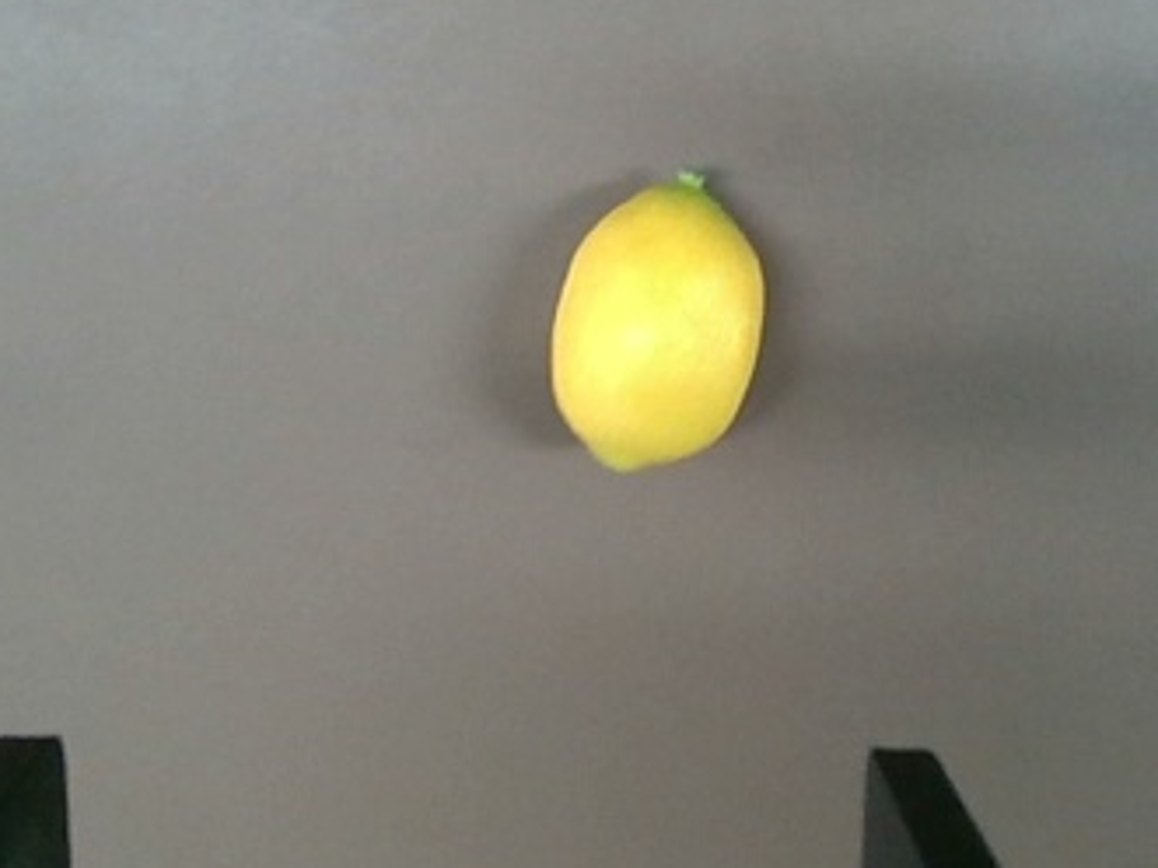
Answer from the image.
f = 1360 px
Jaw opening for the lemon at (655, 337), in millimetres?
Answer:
62
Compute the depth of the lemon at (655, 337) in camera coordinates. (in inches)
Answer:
15.7
